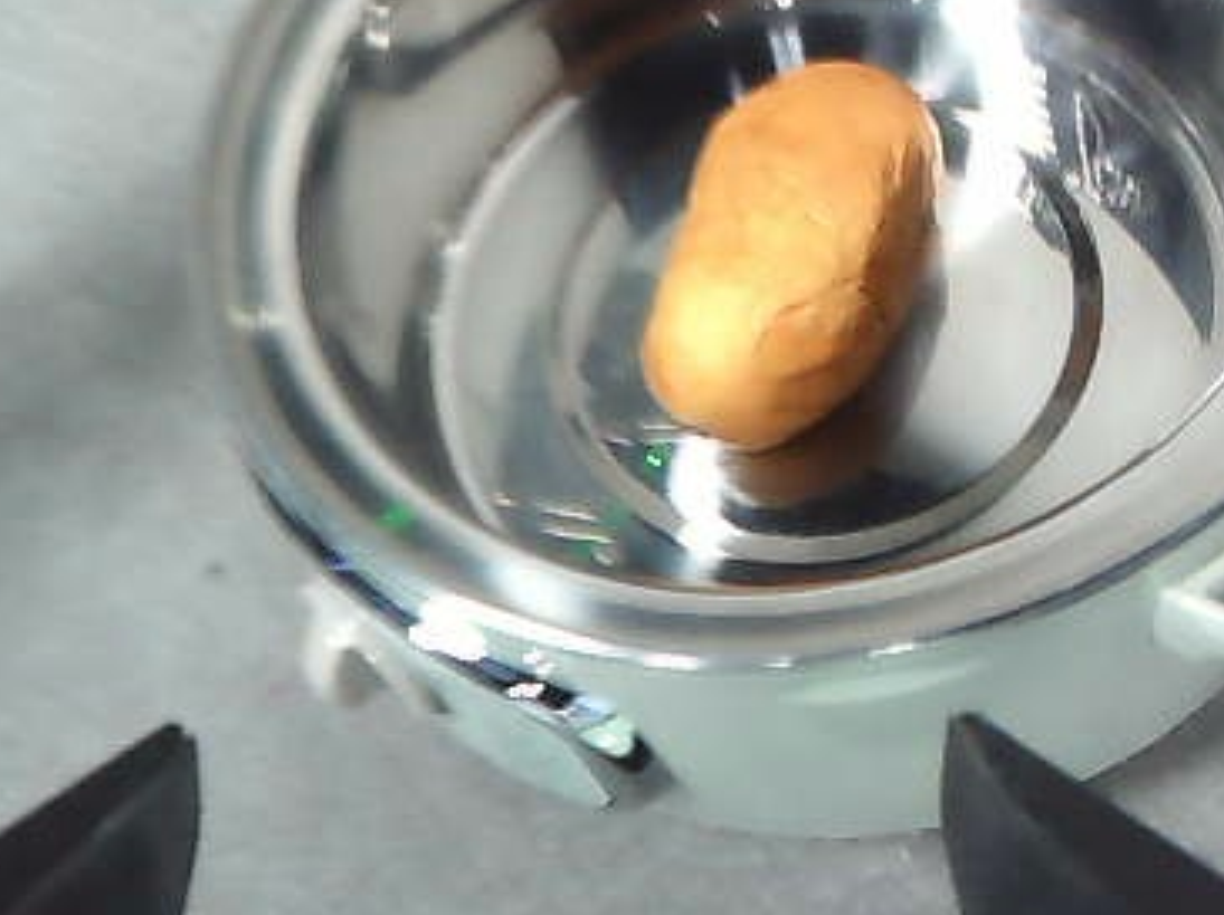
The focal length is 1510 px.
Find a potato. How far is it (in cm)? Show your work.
Position in the image: (793, 269)
Edge pixels: (736, 443), (857, 66)
Size in pixels = √((857 - 736)² + (443 - 66)²) = 396 px
True size ≈ 8.6 cm
Depth = focal length × true size / size in pixels = 1510 × 8.6 / 396 = 32.8 cm
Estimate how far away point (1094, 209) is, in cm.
36.5
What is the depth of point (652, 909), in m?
0.361
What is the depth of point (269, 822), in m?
0.394
